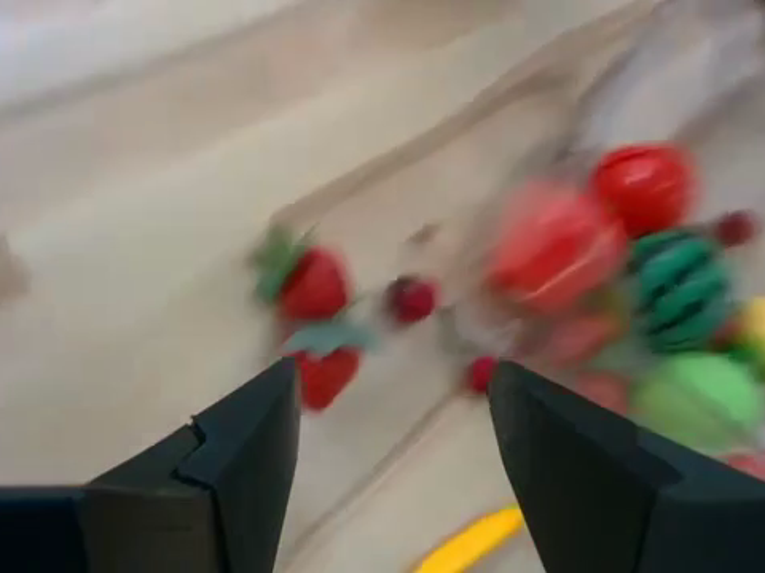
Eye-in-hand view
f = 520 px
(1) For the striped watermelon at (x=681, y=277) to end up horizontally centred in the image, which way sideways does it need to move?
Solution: left
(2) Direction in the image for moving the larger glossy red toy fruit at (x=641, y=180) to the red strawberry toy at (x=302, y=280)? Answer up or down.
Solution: down
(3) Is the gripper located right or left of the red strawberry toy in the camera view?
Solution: right
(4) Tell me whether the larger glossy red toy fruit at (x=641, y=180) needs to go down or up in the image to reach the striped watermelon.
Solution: down
